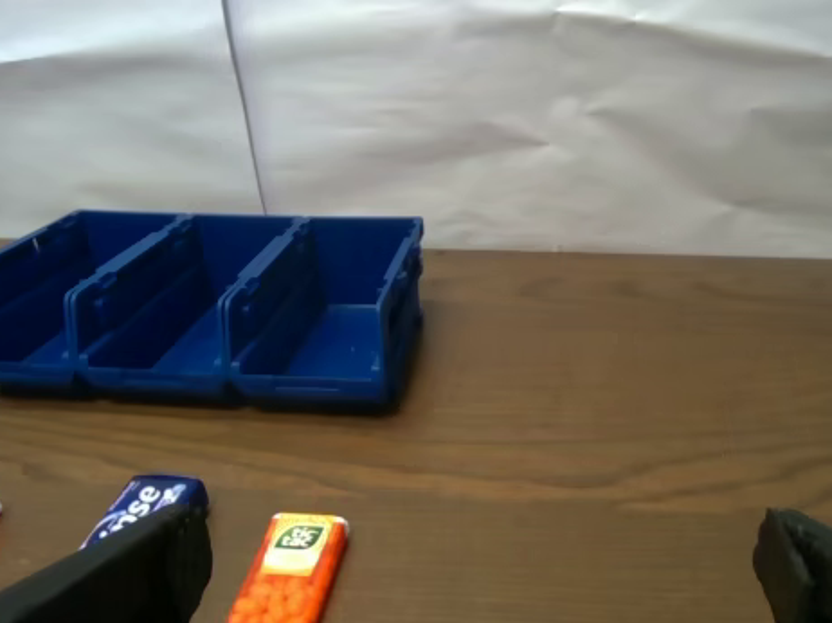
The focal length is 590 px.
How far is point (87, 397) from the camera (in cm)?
39.1
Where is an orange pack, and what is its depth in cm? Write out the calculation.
Position in the image: (285, 591)
Endpoints: (250, 570), (327, 597)
Apparent size = √((327 - 250)² + (597 - 570)²) = 82 px
Physical size ≈ 3.7 cm
Distance from the camera = focal length · physical size / apparent size = 590 · 3.7 / 82 = 26.6 cm
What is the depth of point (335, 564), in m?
0.27
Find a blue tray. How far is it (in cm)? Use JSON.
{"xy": [144, 305], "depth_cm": 40.0}
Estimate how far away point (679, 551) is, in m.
0.29
